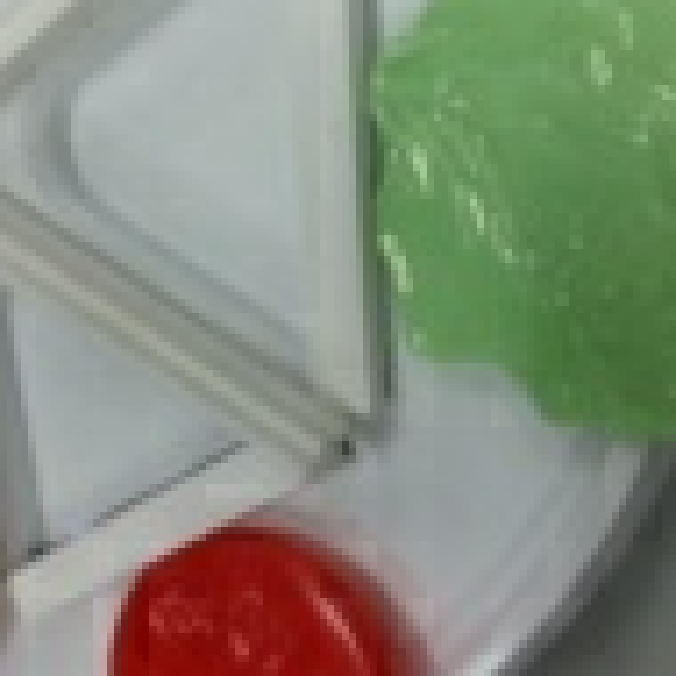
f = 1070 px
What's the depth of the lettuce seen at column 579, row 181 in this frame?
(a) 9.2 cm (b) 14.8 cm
b
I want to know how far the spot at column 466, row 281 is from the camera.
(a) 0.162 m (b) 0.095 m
a
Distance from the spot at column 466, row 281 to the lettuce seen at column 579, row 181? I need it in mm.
24 mm.
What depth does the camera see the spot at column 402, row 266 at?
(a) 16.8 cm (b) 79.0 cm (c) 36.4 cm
a
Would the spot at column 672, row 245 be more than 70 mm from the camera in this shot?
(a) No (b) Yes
b
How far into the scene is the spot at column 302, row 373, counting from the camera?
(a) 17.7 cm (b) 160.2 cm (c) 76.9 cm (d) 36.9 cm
a
